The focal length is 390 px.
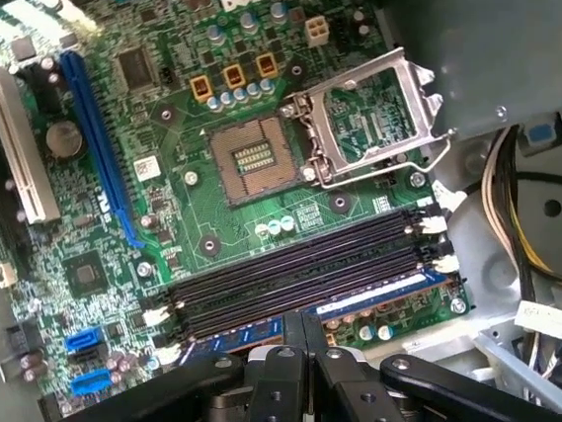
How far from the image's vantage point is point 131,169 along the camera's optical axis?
0.214 meters

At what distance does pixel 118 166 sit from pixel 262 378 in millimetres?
156

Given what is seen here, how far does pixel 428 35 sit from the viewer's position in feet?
0.584

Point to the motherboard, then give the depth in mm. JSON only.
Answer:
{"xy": [186, 102], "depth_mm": 212}

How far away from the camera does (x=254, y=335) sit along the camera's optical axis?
19.0cm

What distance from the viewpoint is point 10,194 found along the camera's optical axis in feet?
0.679

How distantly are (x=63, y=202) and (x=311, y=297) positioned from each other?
14.8 cm

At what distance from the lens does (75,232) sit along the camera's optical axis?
0.216 metres

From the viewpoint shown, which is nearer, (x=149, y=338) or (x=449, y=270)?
(x=449, y=270)

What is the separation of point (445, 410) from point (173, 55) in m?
0.203

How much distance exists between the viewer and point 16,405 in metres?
0.206

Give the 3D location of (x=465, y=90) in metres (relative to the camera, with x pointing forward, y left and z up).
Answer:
(0.163, -0.077, 0.050)

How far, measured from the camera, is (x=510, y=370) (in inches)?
7.23

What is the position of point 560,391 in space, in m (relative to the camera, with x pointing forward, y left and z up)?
(0.156, -0.110, -0.071)

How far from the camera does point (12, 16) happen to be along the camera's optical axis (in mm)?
211

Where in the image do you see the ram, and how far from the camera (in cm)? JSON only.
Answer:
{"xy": [377, 295], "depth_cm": 18.2}

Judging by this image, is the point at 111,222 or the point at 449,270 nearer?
the point at 449,270

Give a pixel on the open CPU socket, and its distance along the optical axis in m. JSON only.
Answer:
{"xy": [255, 156], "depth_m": 0.212}

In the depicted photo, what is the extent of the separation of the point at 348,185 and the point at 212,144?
0.077m
